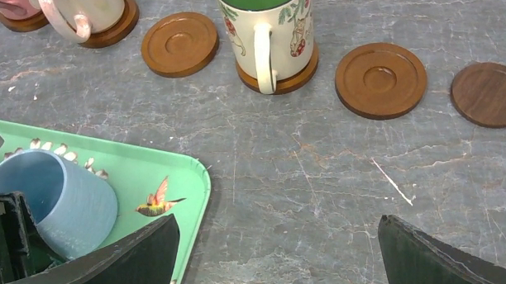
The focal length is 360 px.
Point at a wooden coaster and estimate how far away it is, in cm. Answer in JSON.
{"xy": [490, 89], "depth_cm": 41.8}
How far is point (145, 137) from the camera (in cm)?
45.3
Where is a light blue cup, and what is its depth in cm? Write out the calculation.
Location: (69, 196)
Edges: (10, 157), (105, 237)
Apparent size = sqrt((105 - 10)^2 + (237 - 157)^2) = 124 px
True size ≈ 12.0 cm
Distance = focal length * true size / apparent size = 360 * 12.0 / 124 = 34.8 cm
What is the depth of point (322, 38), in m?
0.48
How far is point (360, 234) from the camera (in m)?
0.38
